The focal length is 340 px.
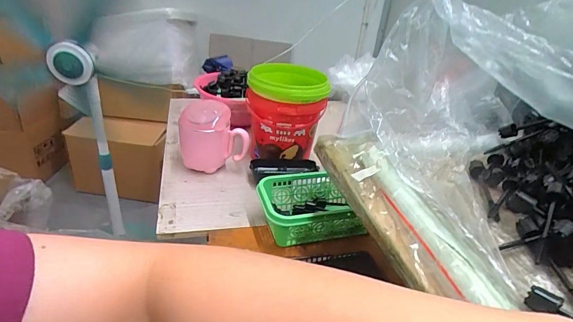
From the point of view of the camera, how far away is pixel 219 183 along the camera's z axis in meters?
0.540

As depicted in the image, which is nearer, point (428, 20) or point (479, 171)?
point (428, 20)

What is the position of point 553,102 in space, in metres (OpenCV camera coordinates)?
(0.187, -0.041, 0.242)

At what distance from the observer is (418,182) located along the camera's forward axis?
282 mm

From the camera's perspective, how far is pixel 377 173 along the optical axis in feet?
1.065

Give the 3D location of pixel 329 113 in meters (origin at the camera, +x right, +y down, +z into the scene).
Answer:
(0.107, -0.118, 0.858)

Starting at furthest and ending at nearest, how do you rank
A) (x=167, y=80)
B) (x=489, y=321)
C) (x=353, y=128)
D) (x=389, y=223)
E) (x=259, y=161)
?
(x=167, y=80) → (x=259, y=161) → (x=353, y=128) → (x=389, y=223) → (x=489, y=321)

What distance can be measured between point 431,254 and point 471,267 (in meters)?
0.025

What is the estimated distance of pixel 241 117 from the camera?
67.9 cm

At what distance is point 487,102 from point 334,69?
0.558 m

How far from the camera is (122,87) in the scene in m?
1.337

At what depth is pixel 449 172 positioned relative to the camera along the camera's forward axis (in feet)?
1.014

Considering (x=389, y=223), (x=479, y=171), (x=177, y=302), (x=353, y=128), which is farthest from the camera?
(x=353, y=128)

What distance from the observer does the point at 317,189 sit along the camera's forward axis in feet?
1.612

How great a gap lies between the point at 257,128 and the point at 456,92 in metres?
0.297

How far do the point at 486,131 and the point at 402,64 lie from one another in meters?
0.192

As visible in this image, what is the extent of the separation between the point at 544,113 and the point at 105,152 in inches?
45.00

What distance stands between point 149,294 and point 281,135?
396 millimetres

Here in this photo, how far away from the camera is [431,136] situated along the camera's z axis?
0.345 m

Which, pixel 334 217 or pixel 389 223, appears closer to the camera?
pixel 389 223

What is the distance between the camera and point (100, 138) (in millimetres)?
1056

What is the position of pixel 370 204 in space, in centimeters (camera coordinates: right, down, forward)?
(7.3, 3.8, 30.0)

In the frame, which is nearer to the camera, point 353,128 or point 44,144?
point 353,128
